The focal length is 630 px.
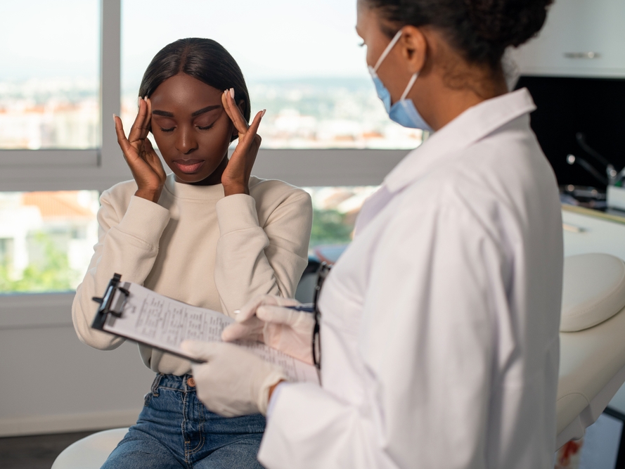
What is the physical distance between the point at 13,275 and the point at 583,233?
7.75 ft

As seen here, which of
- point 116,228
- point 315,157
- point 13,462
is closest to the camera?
point 116,228

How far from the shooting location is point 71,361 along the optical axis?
2.54 m

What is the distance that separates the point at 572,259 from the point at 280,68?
1582 mm

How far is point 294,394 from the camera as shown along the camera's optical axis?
85cm

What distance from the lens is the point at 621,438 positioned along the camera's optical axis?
2273 millimetres

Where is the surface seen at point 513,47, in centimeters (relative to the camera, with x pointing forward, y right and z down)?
(87, 28, -26)

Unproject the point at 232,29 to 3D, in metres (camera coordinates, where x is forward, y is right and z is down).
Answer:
(2.69, -0.34, -0.88)

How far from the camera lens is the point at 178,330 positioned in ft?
3.35

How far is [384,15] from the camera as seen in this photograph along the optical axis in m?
0.86

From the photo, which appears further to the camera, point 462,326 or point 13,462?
point 13,462

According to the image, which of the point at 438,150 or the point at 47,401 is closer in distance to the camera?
the point at 438,150

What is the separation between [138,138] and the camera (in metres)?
1.42

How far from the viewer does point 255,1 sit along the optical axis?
270 cm

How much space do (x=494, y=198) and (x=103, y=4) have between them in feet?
7.18

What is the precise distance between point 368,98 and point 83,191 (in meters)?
1.35

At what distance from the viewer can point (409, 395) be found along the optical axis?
73 centimetres

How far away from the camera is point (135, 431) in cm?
133

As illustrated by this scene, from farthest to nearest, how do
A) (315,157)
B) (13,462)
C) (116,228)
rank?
1. (315,157)
2. (13,462)
3. (116,228)

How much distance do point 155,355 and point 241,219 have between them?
352 mm

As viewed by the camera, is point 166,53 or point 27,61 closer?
point 166,53

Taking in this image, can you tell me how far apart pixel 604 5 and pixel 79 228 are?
7.95 feet

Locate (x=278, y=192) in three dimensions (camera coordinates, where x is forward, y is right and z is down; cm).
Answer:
(153, -8, -10)
